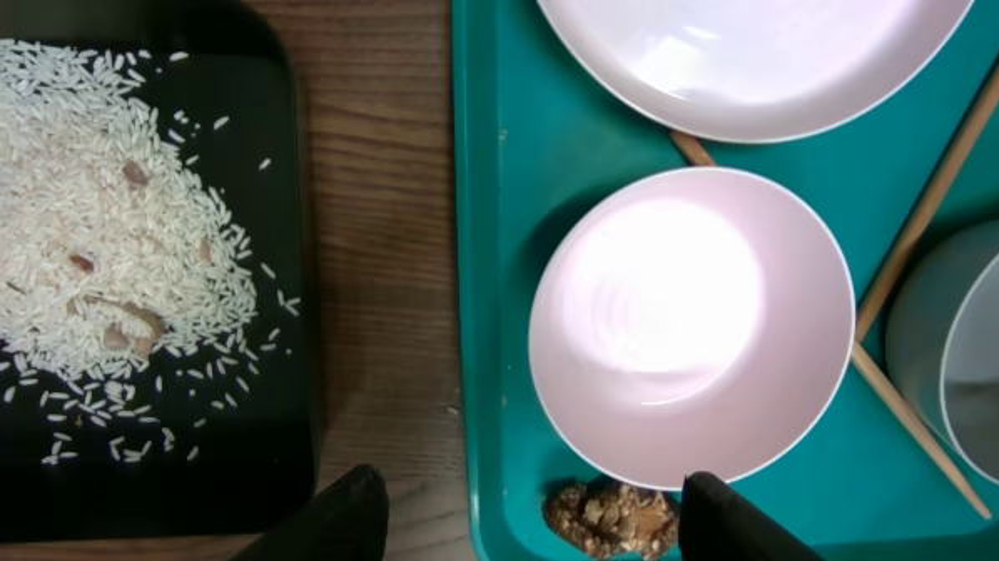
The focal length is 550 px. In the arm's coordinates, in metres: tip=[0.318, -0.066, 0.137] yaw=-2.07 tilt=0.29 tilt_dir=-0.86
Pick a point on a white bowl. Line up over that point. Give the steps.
White bowl: pixel (692, 314)
Spot straight below the gripper: (500, 321)
Error right in the picture: about 0.079 m
Error up in the picture: about 0.005 m
Picture right, in the arm's axes = (cos(yaw), sin(yaw)) = (cos(-2.07), sin(-2.07)) = (-0.479, -0.878)
Picture up, in the arm's axes = (-sin(yaw), cos(yaw)) = (0.878, -0.479)
Move = error right * picture right + error up * picture up = 0.079 * (-0.479, -0.878) + 0.005 * (0.878, -0.479) = (-0.033, -0.072) m
Target = tip + move = (0.318, -0.066) + (-0.033, -0.072) = (0.285, -0.138) m
Distance to move = sqrt((-0.033)^2 + (-0.072)^2) = 0.079 m
Already lined up (within 0.02 m)? 0.079 >= 0.02, so no
